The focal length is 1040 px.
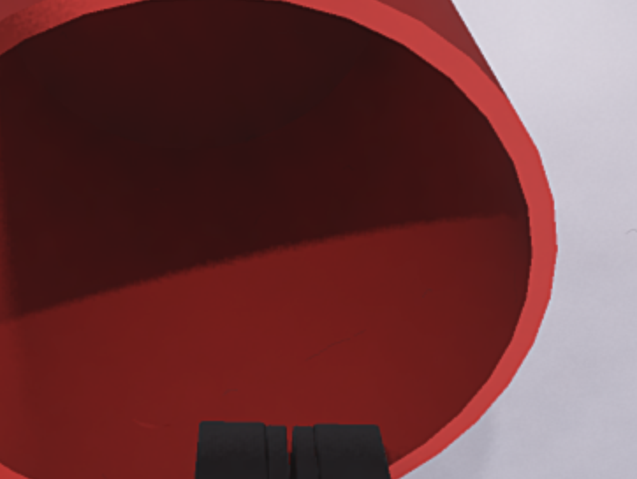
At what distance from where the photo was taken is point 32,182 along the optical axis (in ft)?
0.623

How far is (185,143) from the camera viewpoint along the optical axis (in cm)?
22.9

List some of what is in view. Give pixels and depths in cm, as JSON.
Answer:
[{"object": "mug", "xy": [196, 162], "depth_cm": 22.5}]

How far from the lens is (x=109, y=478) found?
0.151 meters

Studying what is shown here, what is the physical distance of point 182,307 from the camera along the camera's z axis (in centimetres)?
18.6

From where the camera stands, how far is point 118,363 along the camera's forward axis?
17.0 cm

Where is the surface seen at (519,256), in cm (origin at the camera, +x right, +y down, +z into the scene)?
(2.5, 0.2, 13.4)

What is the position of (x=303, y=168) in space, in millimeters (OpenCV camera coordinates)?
(-3, -15, 213)

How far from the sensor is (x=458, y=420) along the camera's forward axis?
0.144 metres

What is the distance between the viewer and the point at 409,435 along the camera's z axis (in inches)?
5.88

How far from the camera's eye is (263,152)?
225mm
